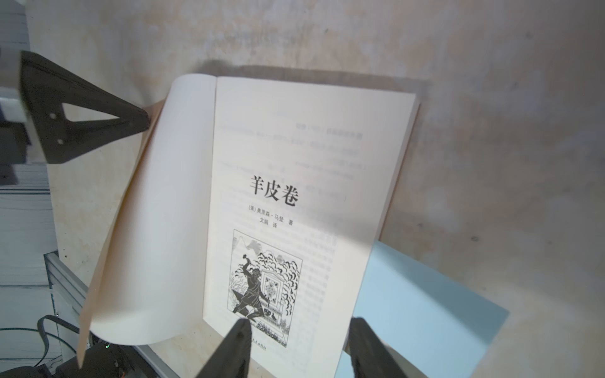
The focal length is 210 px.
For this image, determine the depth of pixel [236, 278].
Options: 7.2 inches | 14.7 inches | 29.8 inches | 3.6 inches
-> 7.2 inches
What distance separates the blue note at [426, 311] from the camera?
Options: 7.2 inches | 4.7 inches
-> 4.7 inches
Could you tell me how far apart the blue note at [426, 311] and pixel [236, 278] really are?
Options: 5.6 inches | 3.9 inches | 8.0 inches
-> 5.6 inches
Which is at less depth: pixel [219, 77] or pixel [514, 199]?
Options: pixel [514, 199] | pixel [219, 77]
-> pixel [514, 199]
